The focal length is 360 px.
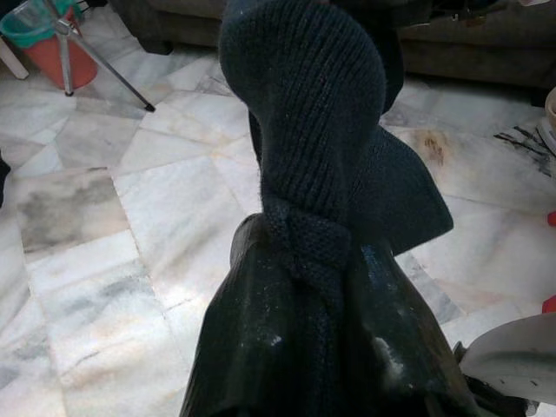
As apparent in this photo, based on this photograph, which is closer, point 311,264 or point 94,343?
point 311,264

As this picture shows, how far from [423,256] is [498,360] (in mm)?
586

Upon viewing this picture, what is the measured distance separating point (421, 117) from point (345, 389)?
1.32m

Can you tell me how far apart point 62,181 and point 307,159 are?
1.36 meters

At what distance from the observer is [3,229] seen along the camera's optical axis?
1.11 m

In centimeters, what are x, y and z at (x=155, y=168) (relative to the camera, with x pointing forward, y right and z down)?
(118.1, -42.3, -13.6)

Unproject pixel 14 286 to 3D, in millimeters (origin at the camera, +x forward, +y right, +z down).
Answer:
(999, -762, 222)

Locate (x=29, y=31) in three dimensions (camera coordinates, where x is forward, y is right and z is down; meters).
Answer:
(1.269, -0.914, -0.643)

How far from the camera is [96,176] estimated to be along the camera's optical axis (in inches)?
46.70

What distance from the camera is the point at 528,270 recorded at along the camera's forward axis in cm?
88.3

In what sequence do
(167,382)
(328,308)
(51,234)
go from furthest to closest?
(51,234)
(167,382)
(328,308)

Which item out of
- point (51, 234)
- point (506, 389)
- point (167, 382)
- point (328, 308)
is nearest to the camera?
point (328, 308)

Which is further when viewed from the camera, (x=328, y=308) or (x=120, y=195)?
(x=120, y=195)

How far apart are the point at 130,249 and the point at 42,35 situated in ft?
2.87

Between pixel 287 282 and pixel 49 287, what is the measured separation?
1148 mm

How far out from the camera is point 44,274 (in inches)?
39.69

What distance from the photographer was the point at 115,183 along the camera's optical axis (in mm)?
1161

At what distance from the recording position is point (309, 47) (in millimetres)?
65

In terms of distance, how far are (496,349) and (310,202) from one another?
0.41m

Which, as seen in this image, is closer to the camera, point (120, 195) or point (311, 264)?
point (311, 264)

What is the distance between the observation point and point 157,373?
0.83 metres

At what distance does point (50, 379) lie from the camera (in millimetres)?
853

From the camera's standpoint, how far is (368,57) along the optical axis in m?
0.07
